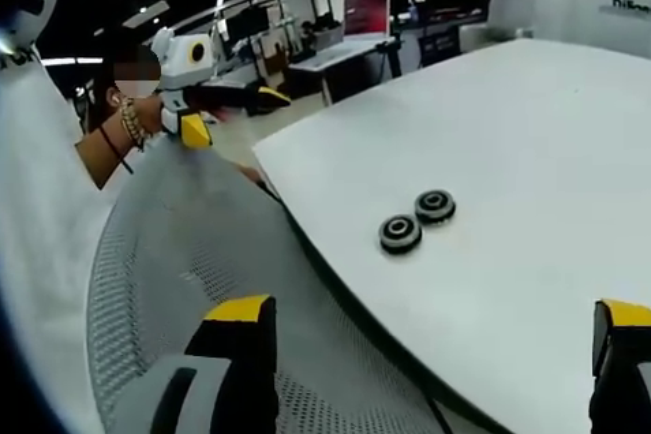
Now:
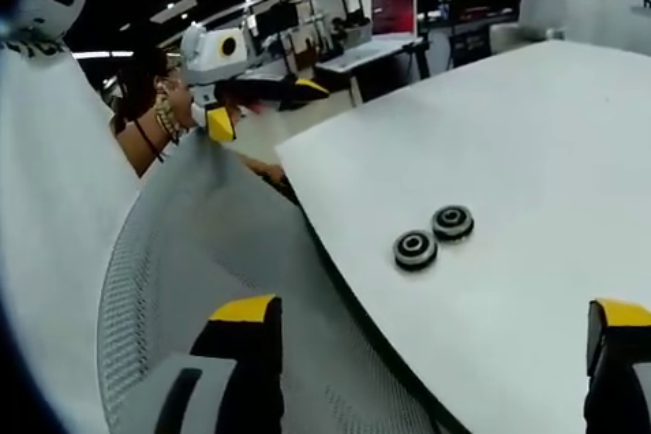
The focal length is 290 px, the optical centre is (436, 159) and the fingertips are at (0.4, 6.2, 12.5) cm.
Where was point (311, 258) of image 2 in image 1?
[296, 250]
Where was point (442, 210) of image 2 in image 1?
[425, 195]
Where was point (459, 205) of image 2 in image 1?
[440, 189]
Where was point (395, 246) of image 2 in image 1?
[380, 230]
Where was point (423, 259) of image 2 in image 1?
[409, 242]
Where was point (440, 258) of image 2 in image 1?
[425, 241]
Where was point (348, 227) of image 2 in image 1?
[331, 218]
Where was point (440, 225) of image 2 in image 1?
[422, 209]
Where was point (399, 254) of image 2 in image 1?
[384, 237]
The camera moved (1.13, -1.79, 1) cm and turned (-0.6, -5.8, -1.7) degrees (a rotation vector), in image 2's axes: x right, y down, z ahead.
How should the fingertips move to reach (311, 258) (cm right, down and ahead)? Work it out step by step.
Same point in image 1: (296, 250)
Lens distortion: noticeable, but triangulation still works here
Corrected for the turn = (296, 250) rotated by (0.6, 5.8, 1.7) degrees = (329, 239)
Shift in y = 239 − 258 = -19 px
Pixels from centre = 239 − 159 = 80 px
Depth = (focal length × move down − pixels from centre × move ahead) ÷ shift = (290 × (-1.79) − 80 × 1) ÷ (-19) = (-519.1 − 80) ÷ (-19) = -599.1 ÷ (-19) = 31.5 cm
Right of the camera ≈ -15.1 cm
Down from the camera ≈ 12.1 cm
From the fingertips = (right, down, depth) − fingertips = (-15.1, 12.1, 31.5) − (0.4, 6.2, 12.5) = (-15.5, 5.9, 19.0) cm
Between the fingers? no
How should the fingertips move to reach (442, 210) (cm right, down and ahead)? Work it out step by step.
Same point in image 1: (425, 195)
Lens distortion: small
Corrected for the turn = (425, 195) rotated by (0.6, 5.8, 1.7) degrees = (453, 192)
Shift in y = 192 − 210 = -18 px
Pixels from centre = 192 − 159 = 33 px
Depth = (focal length × move down − pixels from centre × move ahead) ÷ shift = (290 × (-1.79) − 33 × 1) ÷ (-18) = (-519.1 − 33) ÷ (-18) = -552.1 ÷ (-18) = 30.7 cm
Right of the camera = (x − centre x) × depth ÷ focal length = (442 − 436) × 30.7 ÷ 290 = 0.6 cm
Down from the camera = (y − centre y) × depth ÷ focal length = (210 − 159) × 30.7 ÷ 290 = 5.4 cm
From the fingertips = (right, down, depth) − fingertips = (0.6, 5.4, 30.7) − (0.4, 6.2, 12.5) = (0.2, -0.8, 18.2) cm
Between the fingers? no
